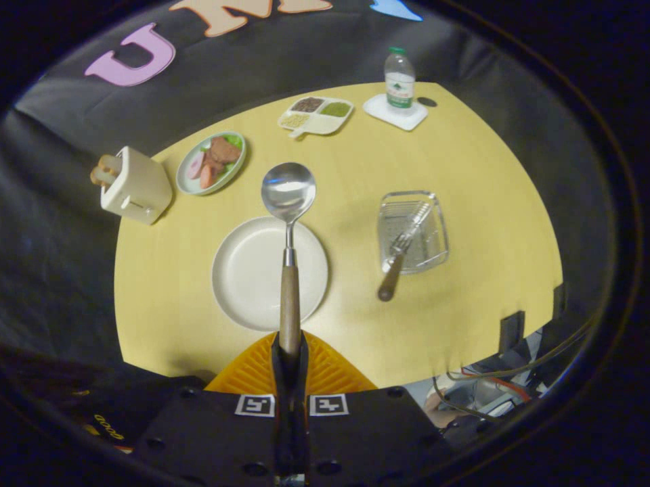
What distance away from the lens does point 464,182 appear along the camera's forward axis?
376mm

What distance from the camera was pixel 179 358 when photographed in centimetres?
33.7

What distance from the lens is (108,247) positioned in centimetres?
66.7

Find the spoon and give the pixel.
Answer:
(288,223)

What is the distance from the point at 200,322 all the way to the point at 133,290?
271 mm

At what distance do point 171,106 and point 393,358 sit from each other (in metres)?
0.989

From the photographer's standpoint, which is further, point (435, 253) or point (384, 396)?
point (435, 253)

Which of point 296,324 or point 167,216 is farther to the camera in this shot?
point 167,216

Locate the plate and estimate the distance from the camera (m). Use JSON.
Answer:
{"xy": [244, 270], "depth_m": 0.369}

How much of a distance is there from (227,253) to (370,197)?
0.286 m

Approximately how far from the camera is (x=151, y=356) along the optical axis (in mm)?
345

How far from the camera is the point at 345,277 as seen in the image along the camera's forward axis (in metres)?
0.346

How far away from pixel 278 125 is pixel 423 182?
40.7 cm

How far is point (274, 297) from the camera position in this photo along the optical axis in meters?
0.347

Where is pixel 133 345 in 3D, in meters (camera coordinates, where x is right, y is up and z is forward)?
(-0.498, -0.315, 0.360)

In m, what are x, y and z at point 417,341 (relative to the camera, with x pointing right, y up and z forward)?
(0.149, -0.170, 0.291)

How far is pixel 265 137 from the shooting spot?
501 millimetres

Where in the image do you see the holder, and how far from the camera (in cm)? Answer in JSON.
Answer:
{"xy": [414, 233], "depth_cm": 34.9}

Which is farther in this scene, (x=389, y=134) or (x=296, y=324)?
(x=389, y=134)

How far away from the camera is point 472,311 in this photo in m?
0.290
